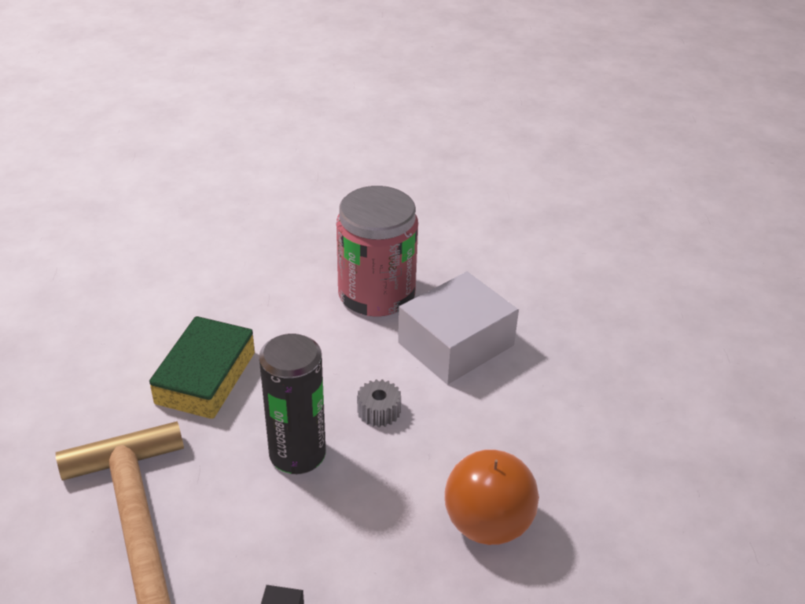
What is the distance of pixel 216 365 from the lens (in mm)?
949

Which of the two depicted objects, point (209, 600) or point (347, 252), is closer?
point (209, 600)

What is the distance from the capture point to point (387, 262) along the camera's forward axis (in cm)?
100.3

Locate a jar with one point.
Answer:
(376, 250)

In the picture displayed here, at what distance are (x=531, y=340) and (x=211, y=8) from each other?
3.033ft

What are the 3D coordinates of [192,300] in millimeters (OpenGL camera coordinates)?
(-231, 2, -1072)

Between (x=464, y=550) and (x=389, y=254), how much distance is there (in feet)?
1.036

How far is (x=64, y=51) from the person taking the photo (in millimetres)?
1505

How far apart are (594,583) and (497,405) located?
0.695ft

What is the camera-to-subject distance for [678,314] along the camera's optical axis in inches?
42.21

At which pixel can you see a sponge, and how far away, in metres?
(203, 367), 0.946 metres

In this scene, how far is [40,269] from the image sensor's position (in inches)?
43.53

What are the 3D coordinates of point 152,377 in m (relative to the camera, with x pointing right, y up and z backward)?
(-0.240, -0.073, -0.934)

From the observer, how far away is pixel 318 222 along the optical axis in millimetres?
1186

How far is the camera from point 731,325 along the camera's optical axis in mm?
1061

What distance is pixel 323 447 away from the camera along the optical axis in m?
0.890

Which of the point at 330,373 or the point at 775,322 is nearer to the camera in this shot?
the point at 330,373

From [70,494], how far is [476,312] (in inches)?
16.66
